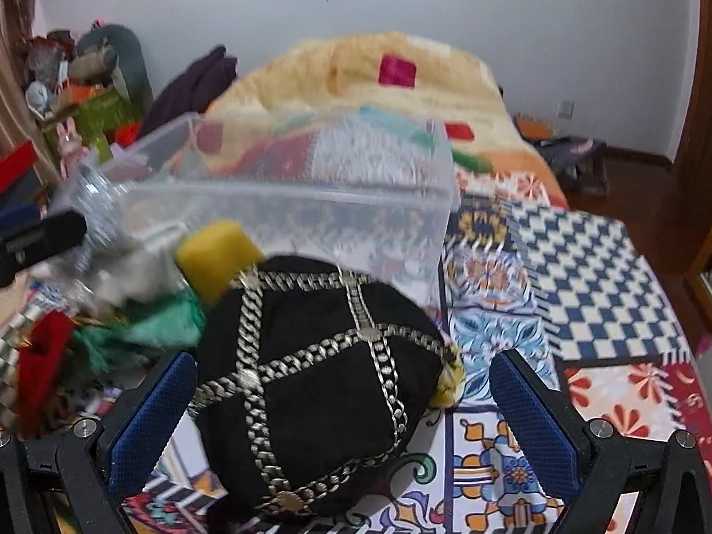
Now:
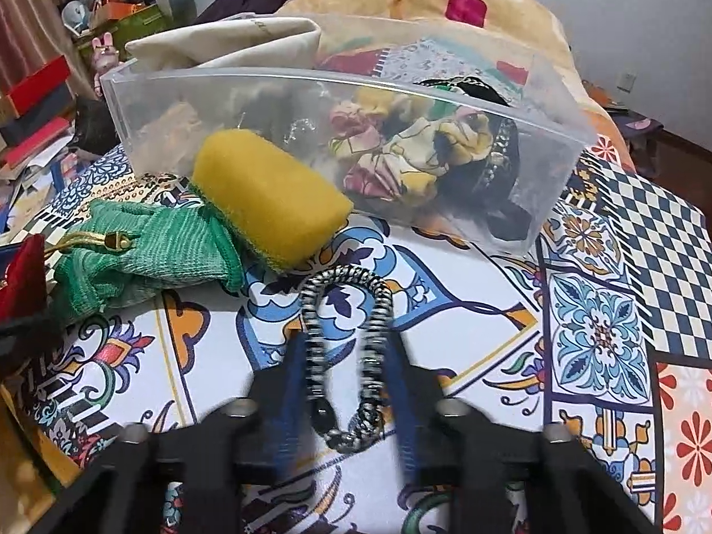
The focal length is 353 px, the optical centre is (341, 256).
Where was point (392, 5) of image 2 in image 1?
[328, 79]
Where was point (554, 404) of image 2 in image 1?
[455, 415]
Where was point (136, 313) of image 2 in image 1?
[125, 378]
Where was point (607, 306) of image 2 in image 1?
[510, 331]
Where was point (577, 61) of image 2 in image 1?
[509, 101]
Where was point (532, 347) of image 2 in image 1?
hidden
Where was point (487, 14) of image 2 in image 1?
[417, 74]
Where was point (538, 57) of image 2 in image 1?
[439, 125]
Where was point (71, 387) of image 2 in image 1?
hidden
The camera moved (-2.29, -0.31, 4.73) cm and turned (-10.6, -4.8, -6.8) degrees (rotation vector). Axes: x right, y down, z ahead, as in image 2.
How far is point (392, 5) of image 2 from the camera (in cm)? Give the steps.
In image 1: (328, 79)
Lens distortion: too large to triangulate
Depth ≈ 59.3 cm
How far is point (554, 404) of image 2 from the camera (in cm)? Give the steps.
In image 1: (455, 415)
Lens distortion: too large to triangulate
Depth ≈ 10.8 cm
